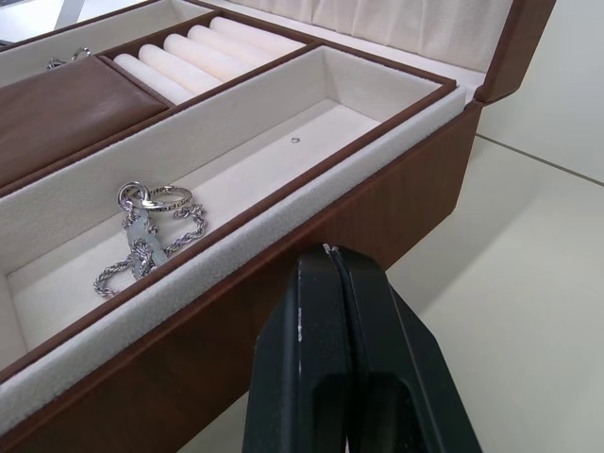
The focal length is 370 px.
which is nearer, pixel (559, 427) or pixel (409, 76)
Pixel (559, 427)
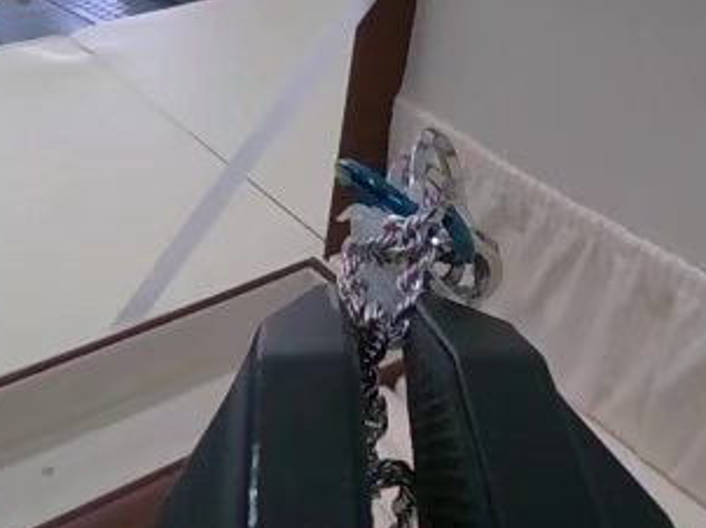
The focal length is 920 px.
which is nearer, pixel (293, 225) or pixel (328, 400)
Pixel (328, 400)
